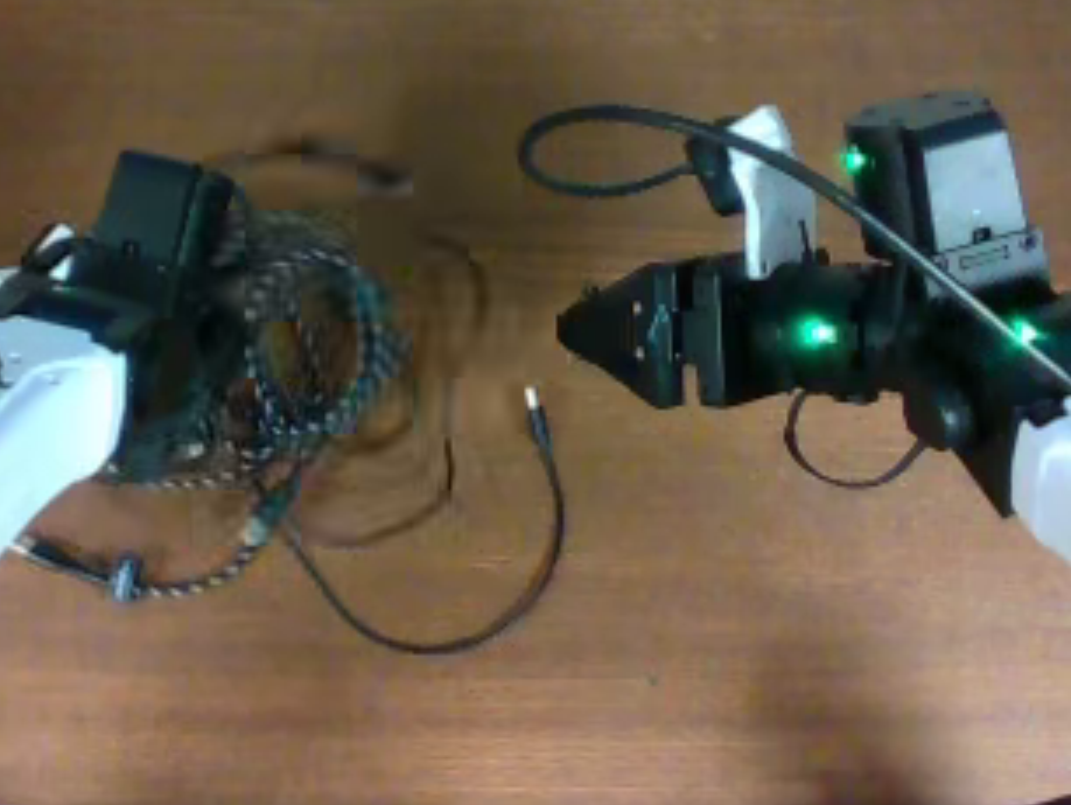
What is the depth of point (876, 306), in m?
0.676
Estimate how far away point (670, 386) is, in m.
0.714
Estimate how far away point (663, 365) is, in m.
0.713
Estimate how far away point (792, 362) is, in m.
0.704
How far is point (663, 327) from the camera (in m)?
0.711
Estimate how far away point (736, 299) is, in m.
0.706
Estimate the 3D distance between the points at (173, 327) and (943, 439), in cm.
31.8
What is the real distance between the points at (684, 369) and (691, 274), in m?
0.043
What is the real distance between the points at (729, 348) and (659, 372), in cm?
3.4
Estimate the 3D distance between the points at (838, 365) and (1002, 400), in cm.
12.5
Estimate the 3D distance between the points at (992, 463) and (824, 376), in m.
0.115
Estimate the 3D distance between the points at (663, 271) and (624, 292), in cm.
3.0
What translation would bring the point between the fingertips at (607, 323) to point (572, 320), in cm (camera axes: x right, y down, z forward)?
-2.1, -0.4, -3.2
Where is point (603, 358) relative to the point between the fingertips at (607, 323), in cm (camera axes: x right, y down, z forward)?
-0.7, 1.3, -4.8
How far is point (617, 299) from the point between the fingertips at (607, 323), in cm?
6.2
